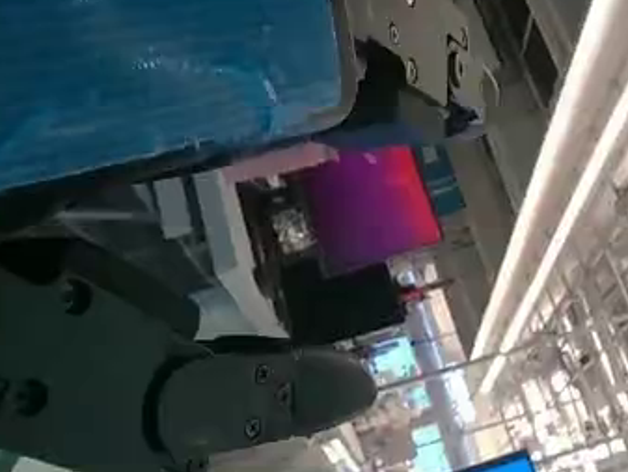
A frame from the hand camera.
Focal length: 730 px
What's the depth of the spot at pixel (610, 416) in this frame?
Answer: The camera is separated from the spot at pixel (610, 416) by 5.677 metres.
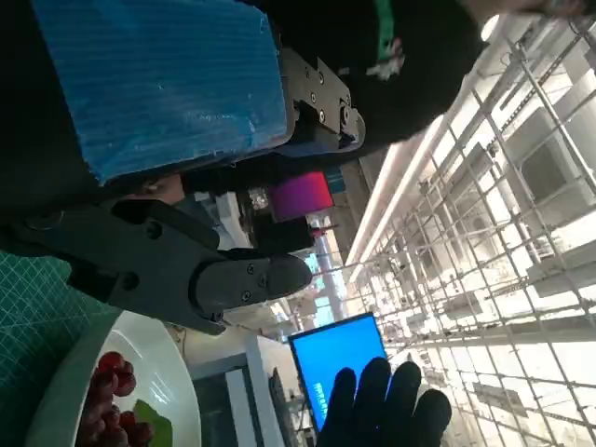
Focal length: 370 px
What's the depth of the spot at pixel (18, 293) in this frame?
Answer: The camera is separated from the spot at pixel (18, 293) by 0.286 metres.
